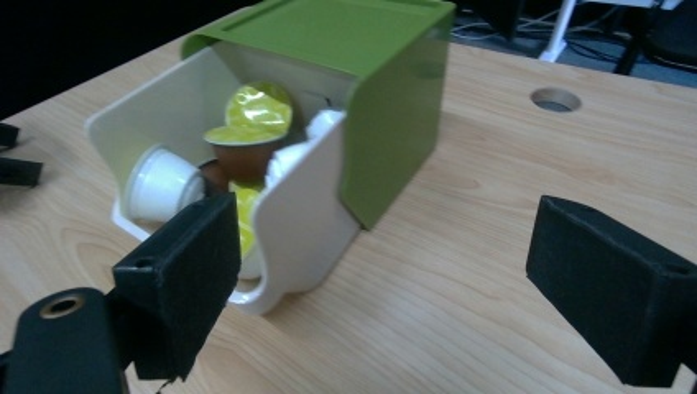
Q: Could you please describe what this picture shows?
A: A green and white container holding several small cups or capsules sits on a light wooden table, with a robot gripper's black fingers in the foreground.
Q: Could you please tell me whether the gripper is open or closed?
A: The gripper is open.
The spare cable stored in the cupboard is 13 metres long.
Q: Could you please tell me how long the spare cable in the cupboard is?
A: The spare cable is 13 metres long.
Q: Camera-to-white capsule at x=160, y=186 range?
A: ~210 mm.
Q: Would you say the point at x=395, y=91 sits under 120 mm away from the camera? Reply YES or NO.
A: NO.
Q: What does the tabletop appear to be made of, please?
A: Wood or wood-effect laminate
